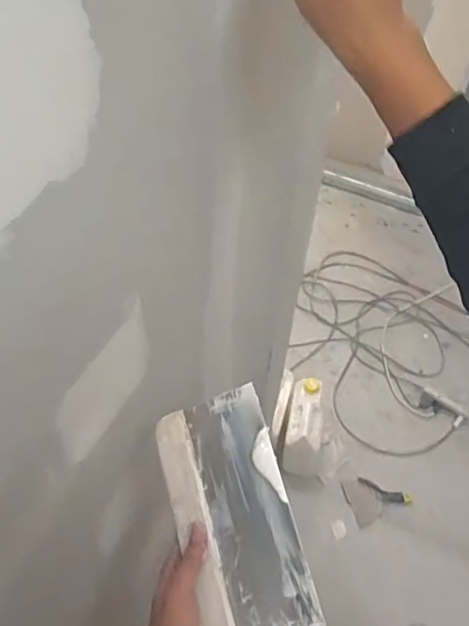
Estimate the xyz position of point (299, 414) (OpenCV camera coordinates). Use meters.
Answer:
(0.181, 0.273, 1.563)

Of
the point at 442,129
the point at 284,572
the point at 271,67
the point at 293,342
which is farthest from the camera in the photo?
the point at 293,342

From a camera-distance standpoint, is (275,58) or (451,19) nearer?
(275,58)

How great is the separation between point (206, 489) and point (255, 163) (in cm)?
35.1

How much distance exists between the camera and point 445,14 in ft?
5.773

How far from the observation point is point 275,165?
0.629m

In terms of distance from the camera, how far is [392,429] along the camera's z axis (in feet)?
5.748

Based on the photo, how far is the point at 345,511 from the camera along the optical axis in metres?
1.620

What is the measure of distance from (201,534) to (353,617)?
1194mm

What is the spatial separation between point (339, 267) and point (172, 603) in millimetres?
1784

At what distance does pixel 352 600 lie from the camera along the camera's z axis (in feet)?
5.021

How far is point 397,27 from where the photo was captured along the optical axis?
355 millimetres

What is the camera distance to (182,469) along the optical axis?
0.560 meters

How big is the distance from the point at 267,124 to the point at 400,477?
53.77 inches

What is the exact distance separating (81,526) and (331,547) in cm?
112.8

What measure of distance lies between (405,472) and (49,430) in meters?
1.442

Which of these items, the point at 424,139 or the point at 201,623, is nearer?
the point at 424,139

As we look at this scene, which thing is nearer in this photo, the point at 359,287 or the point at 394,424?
the point at 394,424

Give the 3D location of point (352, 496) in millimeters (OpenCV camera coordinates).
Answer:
(339, 520, 1647)

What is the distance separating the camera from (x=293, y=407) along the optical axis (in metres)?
1.594

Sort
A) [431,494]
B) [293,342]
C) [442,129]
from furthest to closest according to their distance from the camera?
1. [293,342]
2. [431,494]
3. [442,129]

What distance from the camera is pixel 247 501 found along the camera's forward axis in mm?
529

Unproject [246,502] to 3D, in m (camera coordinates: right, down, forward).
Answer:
(0.011, 0.172, 0.529)
